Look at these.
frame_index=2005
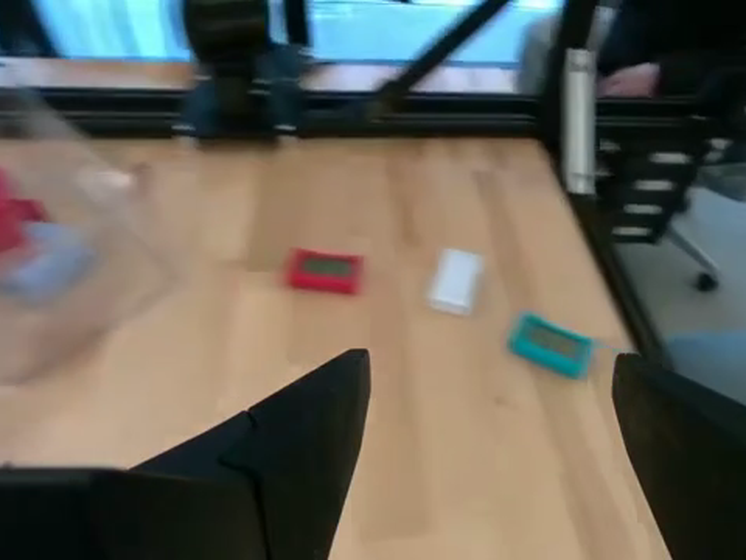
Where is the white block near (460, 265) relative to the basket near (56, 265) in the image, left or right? Right.
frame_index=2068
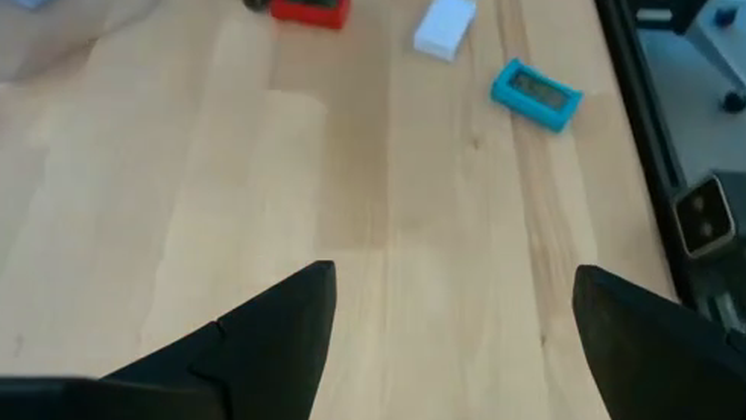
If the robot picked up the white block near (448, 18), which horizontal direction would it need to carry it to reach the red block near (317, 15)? Left.
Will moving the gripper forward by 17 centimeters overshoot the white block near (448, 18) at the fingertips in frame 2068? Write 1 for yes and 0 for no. 0
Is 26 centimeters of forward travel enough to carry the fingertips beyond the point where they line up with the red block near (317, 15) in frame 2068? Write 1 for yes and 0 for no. 0
